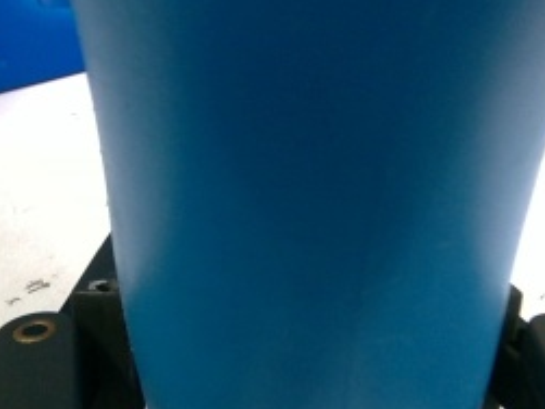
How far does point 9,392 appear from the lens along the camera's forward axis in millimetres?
56

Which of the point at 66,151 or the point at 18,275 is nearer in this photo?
the point at 18,275

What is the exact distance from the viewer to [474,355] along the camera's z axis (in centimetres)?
6.6

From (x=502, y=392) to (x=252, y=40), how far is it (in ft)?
0.231

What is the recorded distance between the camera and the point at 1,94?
30.7cm

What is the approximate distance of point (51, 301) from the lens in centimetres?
16.8

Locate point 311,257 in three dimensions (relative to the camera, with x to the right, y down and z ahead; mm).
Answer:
(4, 6, 49)

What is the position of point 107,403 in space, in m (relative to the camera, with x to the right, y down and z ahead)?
(-0.028, 0.033, 0.076)

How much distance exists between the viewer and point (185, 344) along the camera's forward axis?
0.059 metres

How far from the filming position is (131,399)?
75 millimetres

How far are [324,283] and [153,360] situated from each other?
0.099 feet

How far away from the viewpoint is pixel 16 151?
0.251 meters

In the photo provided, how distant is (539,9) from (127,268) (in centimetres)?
5.2

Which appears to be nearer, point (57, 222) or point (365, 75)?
point (365, 75)

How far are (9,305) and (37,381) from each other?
0.127 metres

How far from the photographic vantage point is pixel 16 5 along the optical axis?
288 mm

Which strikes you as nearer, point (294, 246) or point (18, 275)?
point (294, 246)
